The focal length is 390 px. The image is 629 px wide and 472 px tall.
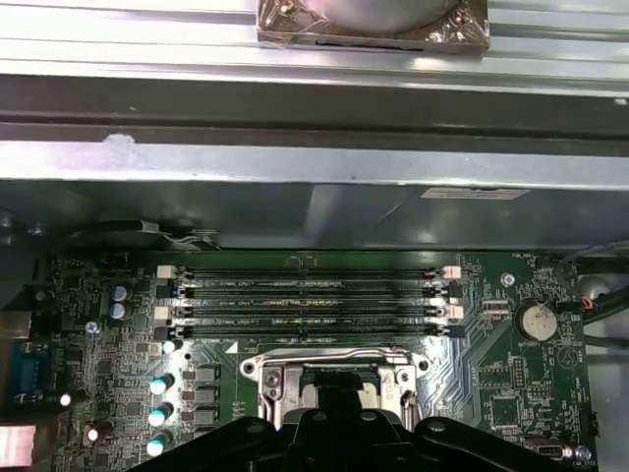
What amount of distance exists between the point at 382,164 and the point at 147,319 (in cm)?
18.0

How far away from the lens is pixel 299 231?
179mm

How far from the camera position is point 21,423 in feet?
0.56

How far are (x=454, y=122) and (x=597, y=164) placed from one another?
3.0 cm

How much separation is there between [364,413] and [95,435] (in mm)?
147

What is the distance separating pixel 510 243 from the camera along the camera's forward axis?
0.671ft

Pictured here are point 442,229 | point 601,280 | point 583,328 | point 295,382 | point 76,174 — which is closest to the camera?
point 76,174

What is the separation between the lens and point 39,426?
0.570ft

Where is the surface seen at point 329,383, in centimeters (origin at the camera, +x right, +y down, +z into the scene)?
(0.6, 5.4, 14.9)

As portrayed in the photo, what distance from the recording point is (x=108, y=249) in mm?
206

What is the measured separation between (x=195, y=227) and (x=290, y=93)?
11.7 cm

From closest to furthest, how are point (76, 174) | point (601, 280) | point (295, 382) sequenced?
point (76, 174)
point (295, 382)
point (601, 280)

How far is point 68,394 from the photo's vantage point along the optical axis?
19.0cm

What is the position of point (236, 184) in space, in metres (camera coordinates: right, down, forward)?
(-0.014, -0.010, 0.071)

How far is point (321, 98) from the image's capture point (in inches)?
2.83

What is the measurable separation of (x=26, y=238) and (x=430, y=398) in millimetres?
210

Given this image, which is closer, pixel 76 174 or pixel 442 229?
pixel 76 174

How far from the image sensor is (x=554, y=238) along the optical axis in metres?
0.19

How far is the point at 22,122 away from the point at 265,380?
168 mm

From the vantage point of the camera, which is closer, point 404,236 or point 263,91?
point 263,91

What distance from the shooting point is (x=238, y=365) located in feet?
0.68

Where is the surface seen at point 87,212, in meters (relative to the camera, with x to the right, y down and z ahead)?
(-0.086, -0.011, 0.147)
